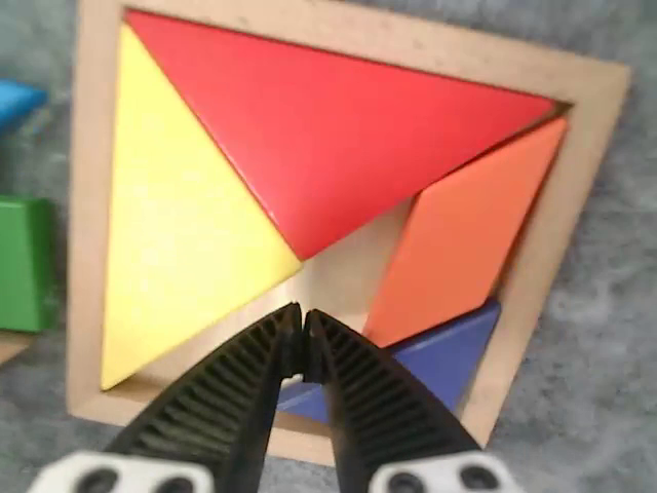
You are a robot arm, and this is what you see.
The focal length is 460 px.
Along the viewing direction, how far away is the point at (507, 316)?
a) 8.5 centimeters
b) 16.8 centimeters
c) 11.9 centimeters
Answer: c) 11.9 centimeters
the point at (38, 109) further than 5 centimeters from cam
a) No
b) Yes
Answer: b) Yes
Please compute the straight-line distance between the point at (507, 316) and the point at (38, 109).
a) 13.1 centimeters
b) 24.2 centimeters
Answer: a) 13.1 centimeters
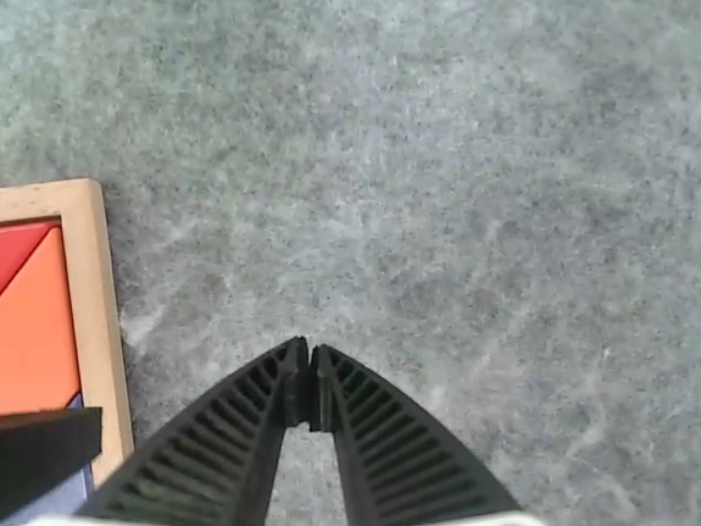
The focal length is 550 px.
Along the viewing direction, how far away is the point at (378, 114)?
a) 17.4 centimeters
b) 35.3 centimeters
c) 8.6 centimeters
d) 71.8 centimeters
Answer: a) 17.4 centimeters
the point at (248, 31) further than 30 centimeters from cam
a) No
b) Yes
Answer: a) No
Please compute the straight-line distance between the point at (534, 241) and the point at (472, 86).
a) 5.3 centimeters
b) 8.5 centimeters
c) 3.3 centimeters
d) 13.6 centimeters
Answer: a) 5.3 centimeters
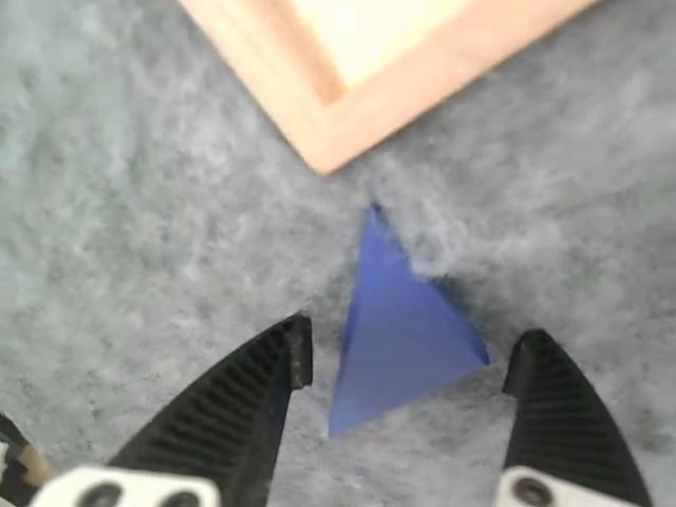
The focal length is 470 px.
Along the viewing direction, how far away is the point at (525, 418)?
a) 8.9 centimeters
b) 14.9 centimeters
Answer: a) 8.9 centimeters
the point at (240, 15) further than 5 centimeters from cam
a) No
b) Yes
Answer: b) Yes
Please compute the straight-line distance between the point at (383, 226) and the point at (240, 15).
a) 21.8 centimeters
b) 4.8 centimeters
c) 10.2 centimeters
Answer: b) 4.8 centimeters
